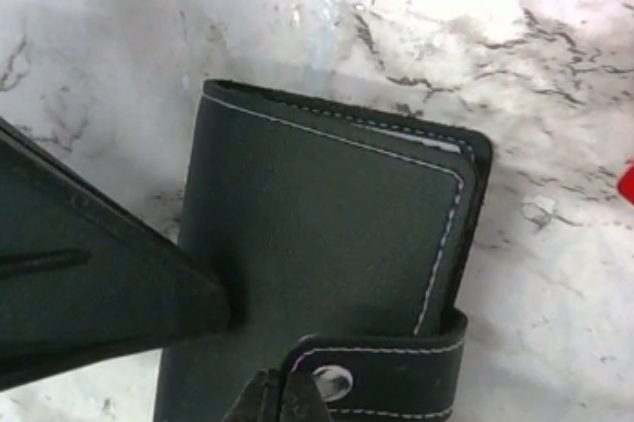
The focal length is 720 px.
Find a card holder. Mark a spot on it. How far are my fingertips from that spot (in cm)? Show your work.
Where the fingertips would meet: pixel (288, 389), depth ≈ 14.9 cm
Card holder: pixel (333, 212), depth ≈ 15.6 cm
Ahead = object depth − fingertip depth = 15.6 − 14.9 = 0.7 cm
Right of the fingertips ≈ 1.0 cm
Down from the fingertips ≈ -3.7 cm
Straight-line distance = √(ahead² + right² + down²) = √(0.7² + 1.0² + (-3.7)²) = 3.9 cm
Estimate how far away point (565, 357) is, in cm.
16.8
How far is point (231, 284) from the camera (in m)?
0.17
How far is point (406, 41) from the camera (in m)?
0.17
